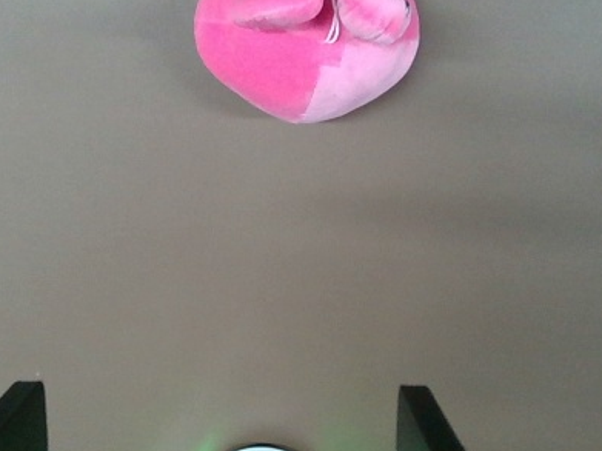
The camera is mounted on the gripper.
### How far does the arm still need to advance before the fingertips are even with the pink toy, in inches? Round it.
about 10 inches

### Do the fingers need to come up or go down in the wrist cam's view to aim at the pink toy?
up

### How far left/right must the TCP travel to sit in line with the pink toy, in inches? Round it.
right by 2 inches

